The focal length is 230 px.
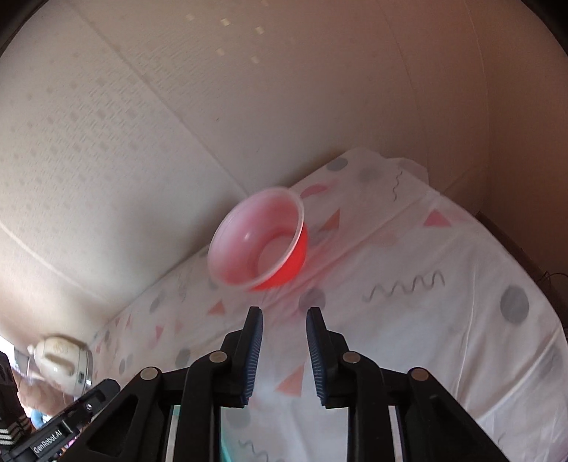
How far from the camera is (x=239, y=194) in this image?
352 millimetres

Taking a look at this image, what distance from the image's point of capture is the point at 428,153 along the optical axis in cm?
40.2

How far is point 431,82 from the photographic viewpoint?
0.304 metres

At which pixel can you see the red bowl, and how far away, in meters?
(262, 241), 0.262 meters

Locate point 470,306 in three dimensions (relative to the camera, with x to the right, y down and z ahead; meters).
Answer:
(0.128, 0.048, 0.112)

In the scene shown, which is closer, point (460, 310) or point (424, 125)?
point (460, 310)

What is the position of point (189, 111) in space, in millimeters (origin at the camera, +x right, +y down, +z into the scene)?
(-124, -160, 256)

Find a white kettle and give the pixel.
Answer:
(61, 360)

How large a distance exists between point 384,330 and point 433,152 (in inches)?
17.45

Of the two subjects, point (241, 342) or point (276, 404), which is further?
point (276, 404)

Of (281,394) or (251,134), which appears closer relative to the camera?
(281,394)

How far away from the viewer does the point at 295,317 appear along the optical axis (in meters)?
0.184

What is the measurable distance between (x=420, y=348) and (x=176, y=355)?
0.263m

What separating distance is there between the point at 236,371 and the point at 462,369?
0.139 metres

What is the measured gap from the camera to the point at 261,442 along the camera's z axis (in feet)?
0.407

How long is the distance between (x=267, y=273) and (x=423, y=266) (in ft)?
0.387

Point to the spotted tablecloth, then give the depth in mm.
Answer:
(456, 290), 123 mm

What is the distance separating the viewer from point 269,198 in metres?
0.226

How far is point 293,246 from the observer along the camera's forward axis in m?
0.168

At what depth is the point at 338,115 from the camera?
31.6cm
